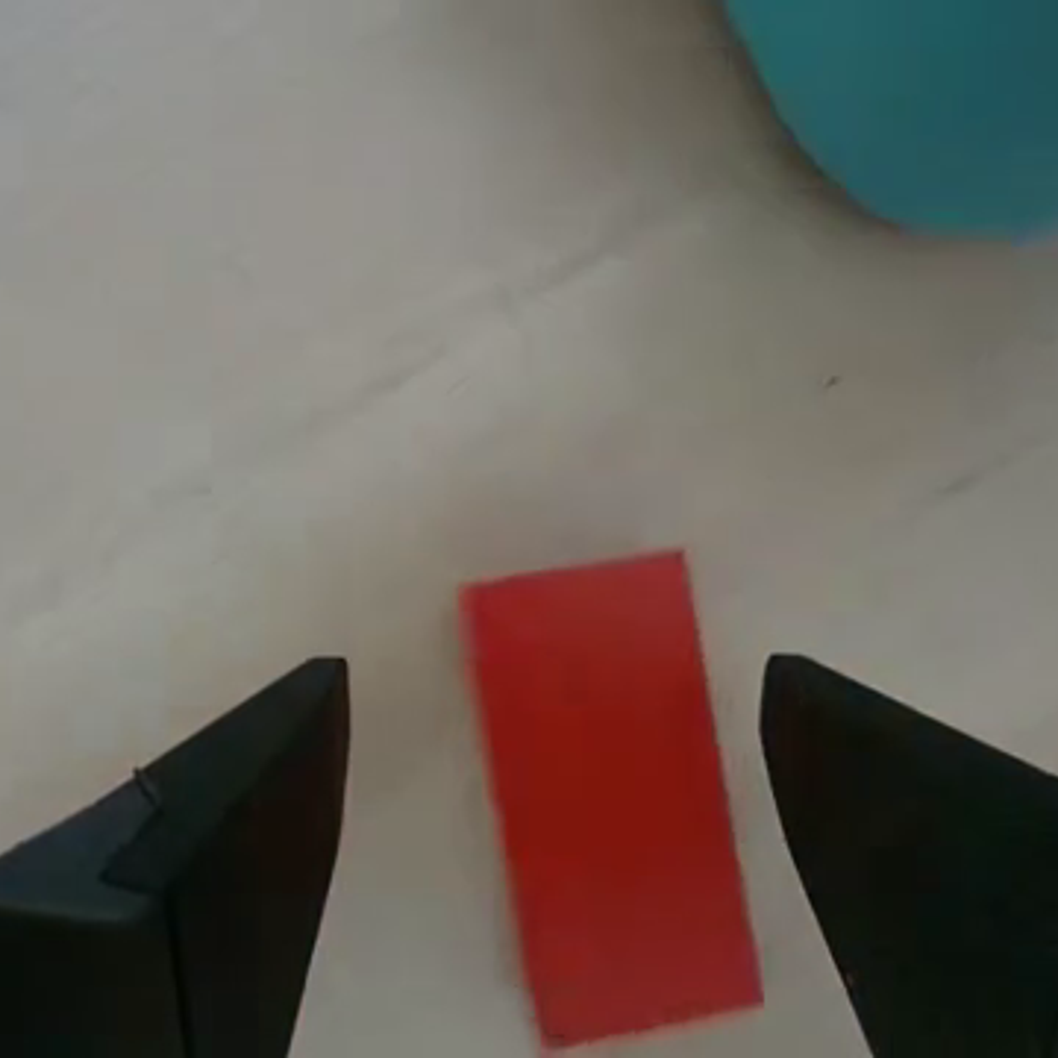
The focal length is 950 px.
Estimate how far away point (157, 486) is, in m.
0.140
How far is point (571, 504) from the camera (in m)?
0.146
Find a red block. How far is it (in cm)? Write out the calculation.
Location: (586, 645)
Endpoints: (500, 818), (722, 777)
Size in pixels = √((722 - 500)² + (818 - 777)²) = 226 px
Actual size ≈ 3.0 cm
Depth = focal length × actual size / size in pixels = 950 × 3.0 / 226 = 12.6 cm
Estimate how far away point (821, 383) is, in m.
0.150
